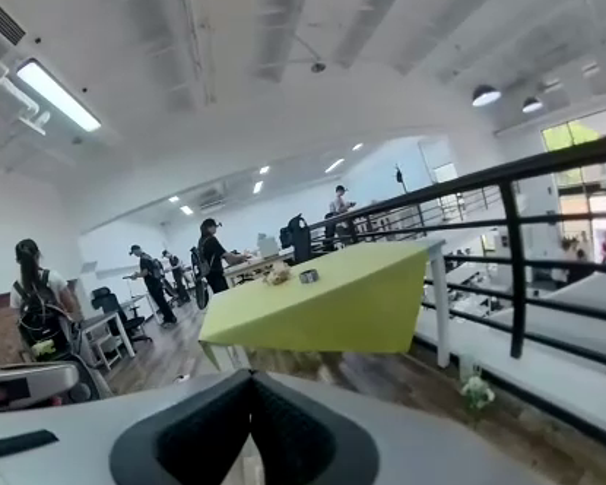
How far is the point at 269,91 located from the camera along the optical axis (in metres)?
3.377

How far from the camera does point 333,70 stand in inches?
146.72

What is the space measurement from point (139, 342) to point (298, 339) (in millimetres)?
3608

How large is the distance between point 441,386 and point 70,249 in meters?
4.431

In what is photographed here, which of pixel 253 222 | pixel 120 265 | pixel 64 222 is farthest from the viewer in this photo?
pixel 253 222

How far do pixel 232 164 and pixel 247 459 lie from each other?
3.404 metres

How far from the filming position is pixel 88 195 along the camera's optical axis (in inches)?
95.17

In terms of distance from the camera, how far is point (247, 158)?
3240 millimetres

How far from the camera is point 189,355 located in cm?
207.0

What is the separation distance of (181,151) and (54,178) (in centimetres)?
230.1

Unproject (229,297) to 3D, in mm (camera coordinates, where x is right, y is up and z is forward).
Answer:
(-406, -310, 1168)

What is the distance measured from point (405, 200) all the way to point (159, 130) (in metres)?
3.477

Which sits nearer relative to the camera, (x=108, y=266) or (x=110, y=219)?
(x=110, y=219)

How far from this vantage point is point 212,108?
3.064 metres

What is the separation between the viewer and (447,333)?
1118 millimetres

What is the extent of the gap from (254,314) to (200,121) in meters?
3.411

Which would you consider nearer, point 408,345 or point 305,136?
point 408,345

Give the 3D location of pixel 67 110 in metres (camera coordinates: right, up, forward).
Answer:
(-2.149, 1.408, 1.227)

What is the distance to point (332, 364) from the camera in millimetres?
1476

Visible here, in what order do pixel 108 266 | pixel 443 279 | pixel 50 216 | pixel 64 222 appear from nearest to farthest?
pixel 443 279 < pixel 50 216 < pixel 64 222 < pixel 108 266

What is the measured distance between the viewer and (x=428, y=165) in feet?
17.257

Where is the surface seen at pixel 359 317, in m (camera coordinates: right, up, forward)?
(0.233, -0.291, 0.854)

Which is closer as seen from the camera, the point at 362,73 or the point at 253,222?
the point at 362,73
